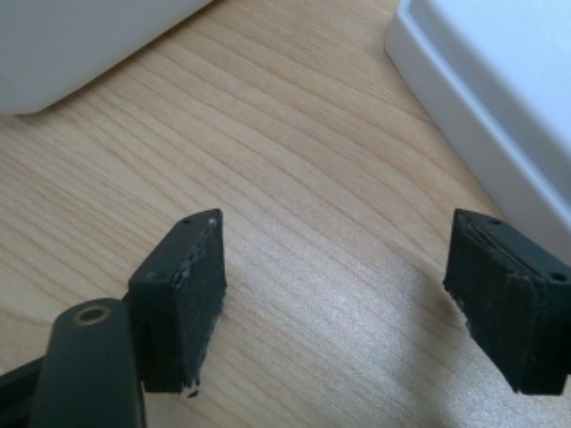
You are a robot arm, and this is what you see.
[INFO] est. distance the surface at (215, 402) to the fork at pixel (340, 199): Fork not visible
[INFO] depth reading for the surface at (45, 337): 4.1 inches
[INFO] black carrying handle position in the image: Not in this picture
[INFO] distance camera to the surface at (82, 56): 5.4 inches
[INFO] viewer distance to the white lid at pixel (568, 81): 4.4 inches
